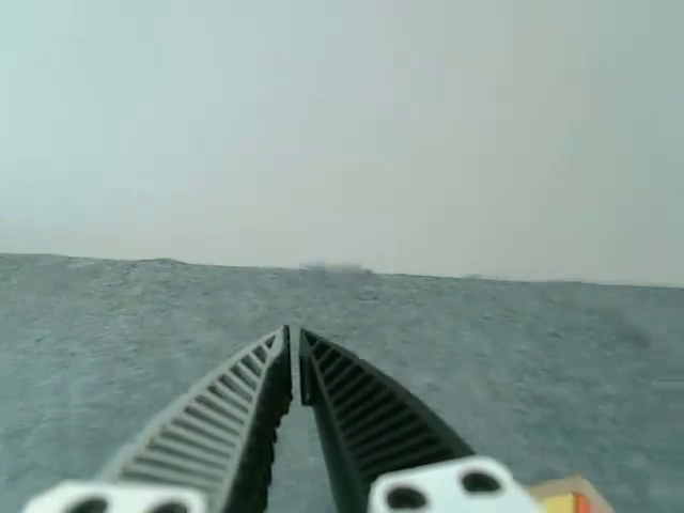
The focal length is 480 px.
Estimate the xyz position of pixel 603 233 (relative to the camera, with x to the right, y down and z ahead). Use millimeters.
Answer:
(259, -17, 466)

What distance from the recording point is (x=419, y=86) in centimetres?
40.0

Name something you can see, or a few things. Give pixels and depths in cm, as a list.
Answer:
- pale wall (342, 129): 42.0 cm

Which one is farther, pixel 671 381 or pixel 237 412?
pixel 671 381

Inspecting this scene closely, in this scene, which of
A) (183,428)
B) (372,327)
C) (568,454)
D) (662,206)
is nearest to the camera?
(183,428)

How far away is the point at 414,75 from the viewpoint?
395mm

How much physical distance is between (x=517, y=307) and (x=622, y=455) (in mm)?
142

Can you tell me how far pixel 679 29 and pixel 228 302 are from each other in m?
0.419

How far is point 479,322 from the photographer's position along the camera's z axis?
0.386 metres

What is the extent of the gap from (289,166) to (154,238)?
0.157 meters

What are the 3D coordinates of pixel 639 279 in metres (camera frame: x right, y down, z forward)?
(0.312, 0.029, 0.494)

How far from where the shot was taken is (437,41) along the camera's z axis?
0.382 meters

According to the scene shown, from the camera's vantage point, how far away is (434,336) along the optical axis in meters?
0.360

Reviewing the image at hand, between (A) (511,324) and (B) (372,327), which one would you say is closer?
(B) (372,327)

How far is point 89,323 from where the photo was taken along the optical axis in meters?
0.366

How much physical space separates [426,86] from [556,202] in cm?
16.6

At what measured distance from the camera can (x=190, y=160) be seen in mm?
439

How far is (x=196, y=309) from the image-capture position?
39.9 cm
